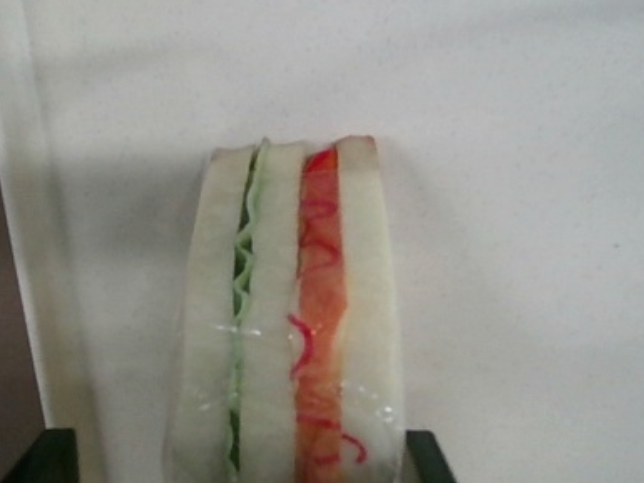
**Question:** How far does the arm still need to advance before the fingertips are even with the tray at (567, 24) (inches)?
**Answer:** Approximately 1.3 inches.

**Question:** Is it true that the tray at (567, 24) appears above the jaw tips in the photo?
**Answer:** Yep.

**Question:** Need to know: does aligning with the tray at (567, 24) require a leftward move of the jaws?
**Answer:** Nope

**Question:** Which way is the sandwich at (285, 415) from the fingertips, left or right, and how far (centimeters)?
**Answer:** 1.0 centimeters right or so.

